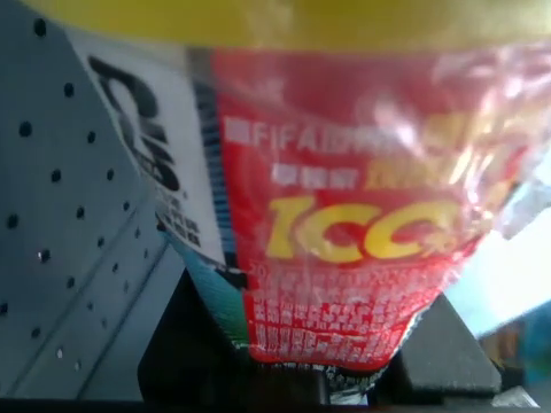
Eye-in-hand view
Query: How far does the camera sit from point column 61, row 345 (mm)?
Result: 177 mm
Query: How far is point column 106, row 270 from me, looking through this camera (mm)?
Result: 199 mm
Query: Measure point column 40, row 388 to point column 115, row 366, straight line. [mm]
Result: 48 mm
